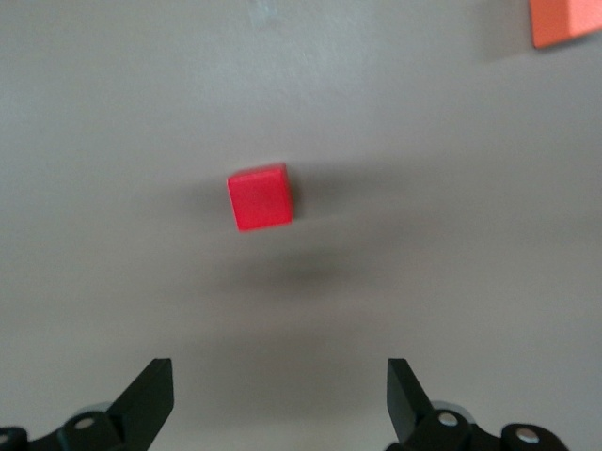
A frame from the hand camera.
[request] To point the jaws dead-on at the red block at (x=260, y=190), how much should they move horizontally and vertically in the gripper's own frame? In m, please.
[reply] left by 0.027 and up by 0.082
[request] In the direction the gripper is pointing, how far off is the red block at (x=260, y=190)? In m, please. Leave out the unit.
[reply] 0.150
